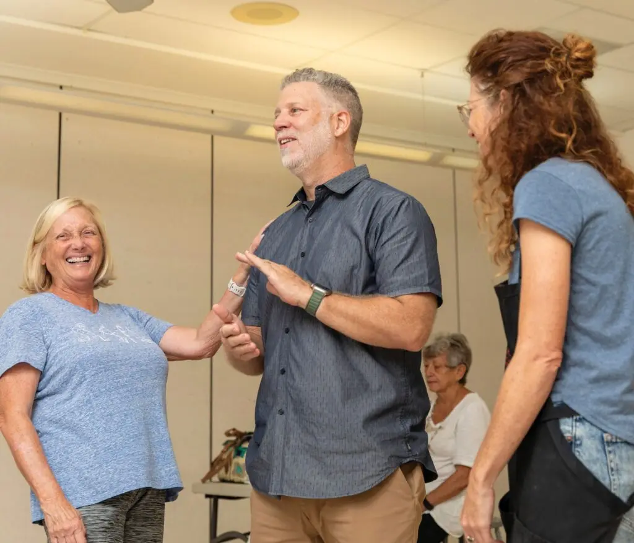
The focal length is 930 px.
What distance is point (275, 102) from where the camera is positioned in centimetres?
675

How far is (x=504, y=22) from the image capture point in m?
5.36

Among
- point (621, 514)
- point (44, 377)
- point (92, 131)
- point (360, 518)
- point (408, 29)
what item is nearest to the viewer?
point (621, 514)

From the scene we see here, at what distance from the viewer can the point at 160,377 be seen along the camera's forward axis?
2.70 metres

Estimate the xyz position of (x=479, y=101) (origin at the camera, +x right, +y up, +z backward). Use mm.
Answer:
(317, 332, -1806)

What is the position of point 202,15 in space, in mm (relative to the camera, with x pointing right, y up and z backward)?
(-637, 1425, -5164)

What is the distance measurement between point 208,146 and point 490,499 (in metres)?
5.77

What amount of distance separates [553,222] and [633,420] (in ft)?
1.21

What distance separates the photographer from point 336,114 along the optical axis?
8.30ft

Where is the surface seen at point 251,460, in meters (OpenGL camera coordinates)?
(-0.16, -0.47, -2.31)

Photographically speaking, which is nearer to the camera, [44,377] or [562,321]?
[562,321]

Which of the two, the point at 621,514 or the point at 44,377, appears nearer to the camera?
the point at 621,514

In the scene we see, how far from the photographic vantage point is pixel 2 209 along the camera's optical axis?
617 centimetres

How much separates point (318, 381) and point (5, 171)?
462 cm

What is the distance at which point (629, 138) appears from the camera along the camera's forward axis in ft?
25.7

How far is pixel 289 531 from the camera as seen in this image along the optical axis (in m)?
2.26

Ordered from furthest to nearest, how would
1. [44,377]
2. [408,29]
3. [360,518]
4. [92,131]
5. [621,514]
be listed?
[92,131] > [408,29] > [44,377] > [360,518] > [621,514]

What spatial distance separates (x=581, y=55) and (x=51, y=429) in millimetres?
1646

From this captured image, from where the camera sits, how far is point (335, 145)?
2512 millimetres

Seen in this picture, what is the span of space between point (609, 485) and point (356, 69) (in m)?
4.89

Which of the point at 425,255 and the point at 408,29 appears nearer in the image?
the point at 425,255

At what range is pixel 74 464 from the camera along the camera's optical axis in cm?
246

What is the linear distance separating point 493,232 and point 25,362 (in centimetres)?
132
